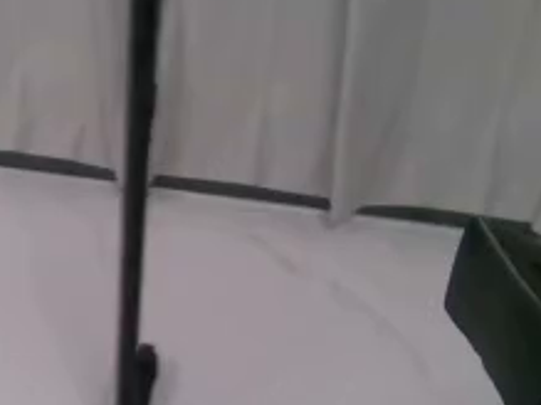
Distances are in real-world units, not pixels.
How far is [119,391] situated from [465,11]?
0.91 metres

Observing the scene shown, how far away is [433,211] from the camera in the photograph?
1.61 metres

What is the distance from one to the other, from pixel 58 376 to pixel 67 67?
640 millimetres

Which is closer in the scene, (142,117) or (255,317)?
(142,117)

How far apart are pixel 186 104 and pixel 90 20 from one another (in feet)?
0.79

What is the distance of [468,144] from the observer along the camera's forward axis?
61.68 inches

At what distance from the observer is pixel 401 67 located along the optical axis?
1495 mm

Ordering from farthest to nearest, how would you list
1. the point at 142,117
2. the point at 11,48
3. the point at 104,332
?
the point at 11,48 → the point at 104,332 → the point at 142,117

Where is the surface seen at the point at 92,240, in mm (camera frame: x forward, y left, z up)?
(1405, 317, -68)

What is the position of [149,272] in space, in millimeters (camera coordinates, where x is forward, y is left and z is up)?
(1356, 207, -120)

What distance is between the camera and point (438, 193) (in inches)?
62.96

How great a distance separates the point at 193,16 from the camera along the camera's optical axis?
1.47m

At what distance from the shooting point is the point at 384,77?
148.4cm

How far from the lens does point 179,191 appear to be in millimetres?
1586

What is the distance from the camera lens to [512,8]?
57.33 inches

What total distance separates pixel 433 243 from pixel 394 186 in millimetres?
128

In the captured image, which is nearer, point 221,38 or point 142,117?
point 142,117

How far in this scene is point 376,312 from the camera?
4.453ft

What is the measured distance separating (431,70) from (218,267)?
1.660 ft

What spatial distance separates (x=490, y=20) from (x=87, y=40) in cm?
68.2

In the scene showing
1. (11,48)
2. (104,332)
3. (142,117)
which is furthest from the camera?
(11,48)

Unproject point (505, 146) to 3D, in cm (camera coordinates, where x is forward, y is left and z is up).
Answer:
(156.6, -40.0, 9.4)
